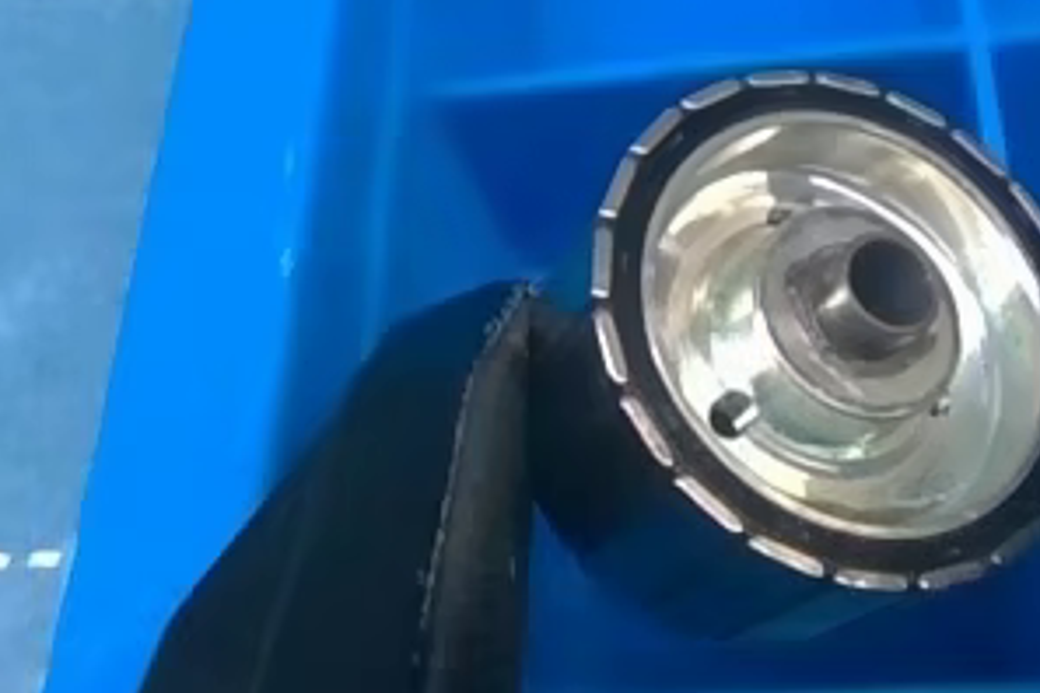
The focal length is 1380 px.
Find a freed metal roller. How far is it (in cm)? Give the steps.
Location: (807, 400)
Edge pixels: (808, 75), (808, 628)
Span in pixels = 628 − 75 = 553 px
Real span ≈ 4.0 cm
Depth = focal length × real span ÷ span in pixels = 1380 × 4.0 ÷ 553 = 10.0 cm
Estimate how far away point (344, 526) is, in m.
0.072
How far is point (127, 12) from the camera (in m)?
0.211
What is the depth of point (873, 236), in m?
0.096
